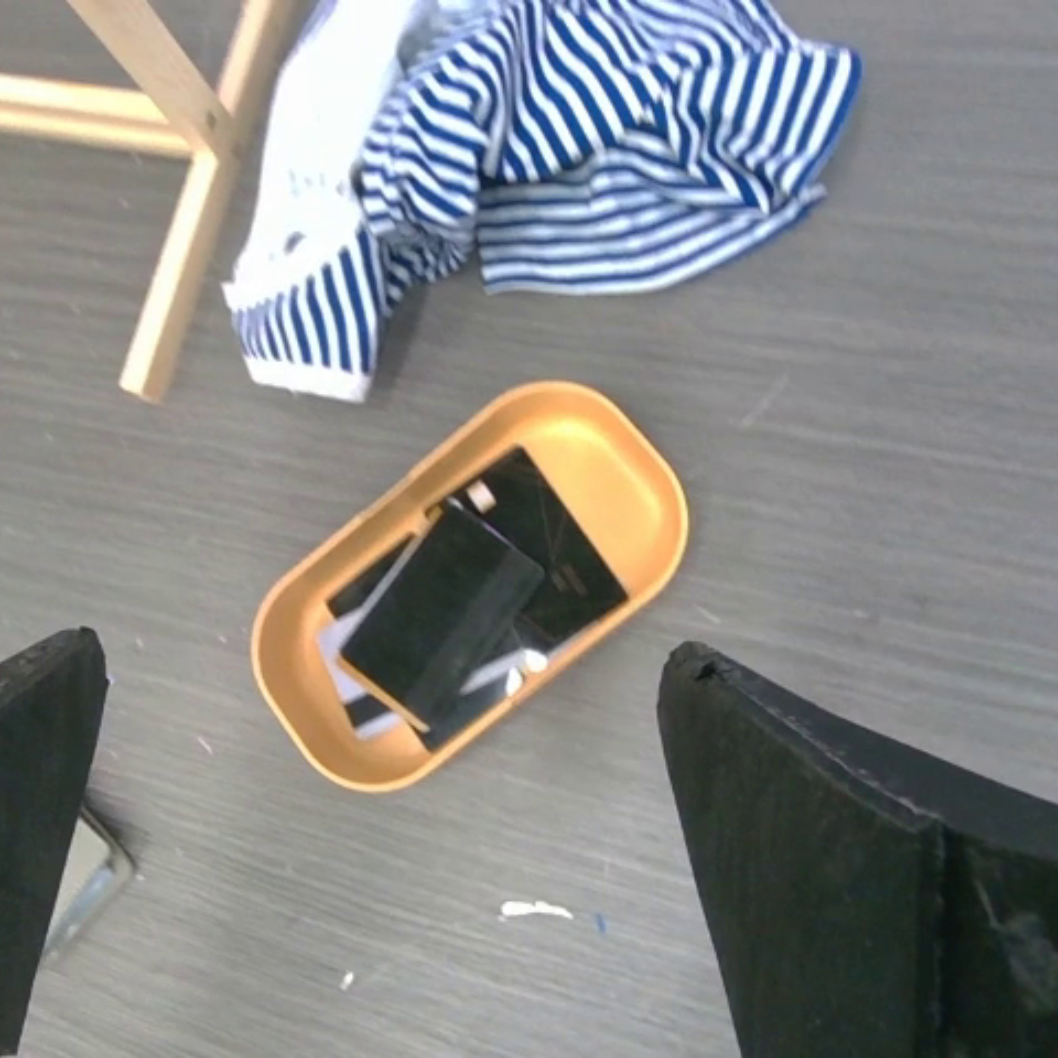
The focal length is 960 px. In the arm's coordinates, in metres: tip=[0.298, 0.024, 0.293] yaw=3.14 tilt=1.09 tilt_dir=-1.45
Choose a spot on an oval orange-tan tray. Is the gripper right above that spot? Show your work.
Oval orange-tan tray: pixel (611, 479)
Where the gripper would land: (543, 705)
Error right in the picture ≈ 0.034 m
Error up in the picture ≈ 0.097 m
Picture right, in the arm's axes = (cos(yaw), sin(yaw)) = (cos(3.14), sin(3.14)) = (-1.000, 0.002)
Picture up, in the arm's axes = (-sin(yaw), cos(yaw)) = (-0.002, -1.000)
Move = error right * picture right + error up * picture up = 0.034 * (-1.000, 0.002) + 0.097 * (-0.002, -1.000) = (-0.034, -0.097) m
New position = tip + move = (0.298, 0.024) + (-0.034, -0.097) = (0.264, -0.073) m
Distance to move = sqrt((-0.034)^2 + (-0.097)^2) = 0.103 m
Lined up (within 0.02 m)? 0.103 >= 0.02, so no
